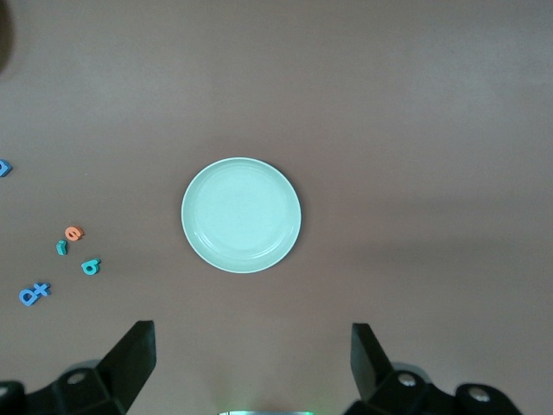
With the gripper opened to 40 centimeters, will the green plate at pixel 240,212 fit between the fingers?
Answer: yes
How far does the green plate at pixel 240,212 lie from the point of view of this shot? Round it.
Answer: 57 centimeters.
